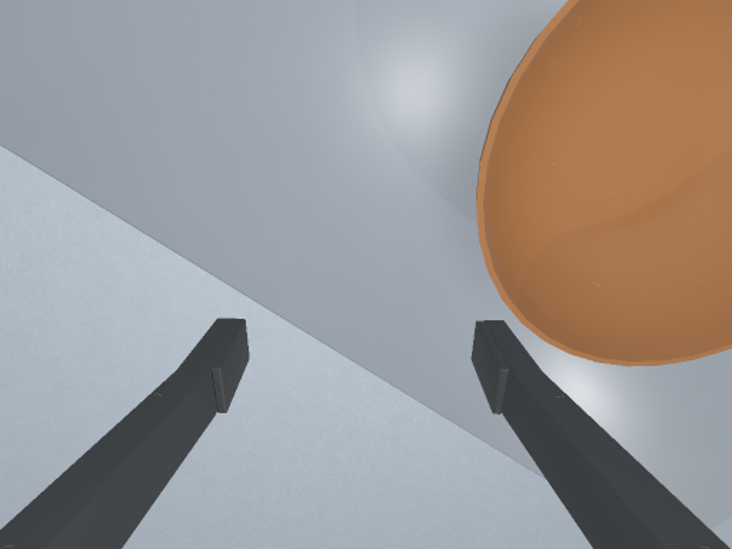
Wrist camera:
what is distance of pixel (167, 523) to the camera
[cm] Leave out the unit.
167.5

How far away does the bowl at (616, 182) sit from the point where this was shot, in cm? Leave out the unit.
23.5

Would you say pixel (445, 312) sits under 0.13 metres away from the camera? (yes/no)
no

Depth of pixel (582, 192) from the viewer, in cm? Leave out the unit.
23.7

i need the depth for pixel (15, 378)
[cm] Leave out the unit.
136.5

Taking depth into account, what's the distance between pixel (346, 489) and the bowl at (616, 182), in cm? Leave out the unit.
164.4

